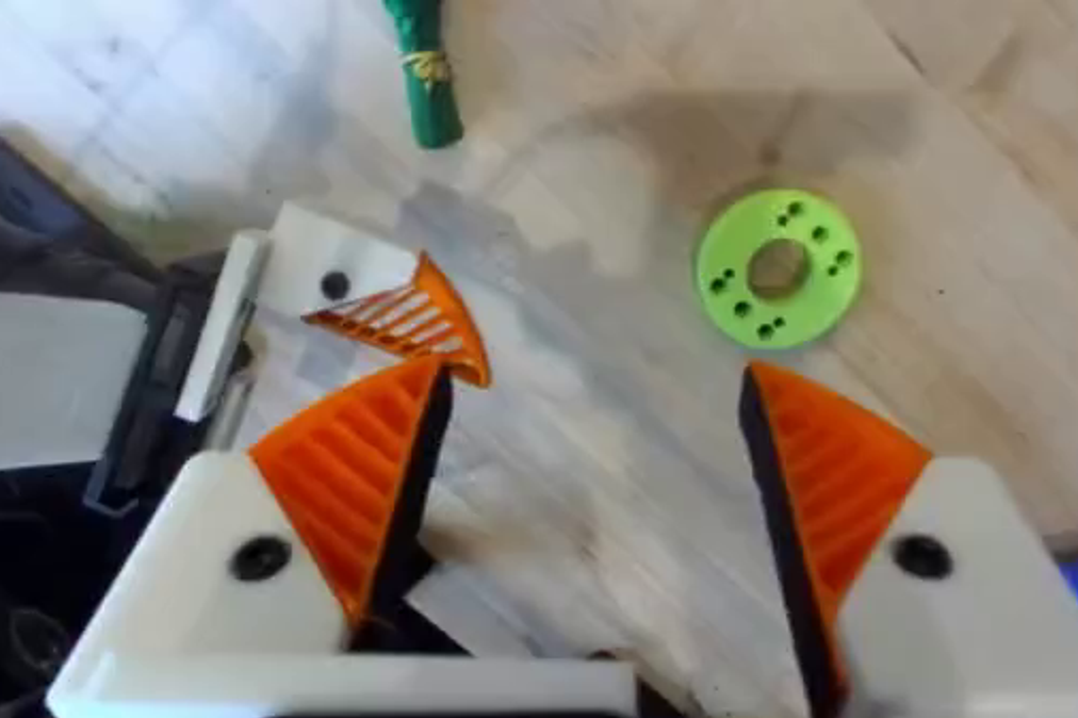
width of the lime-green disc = 8.8 cm
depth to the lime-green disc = 42.0 cm
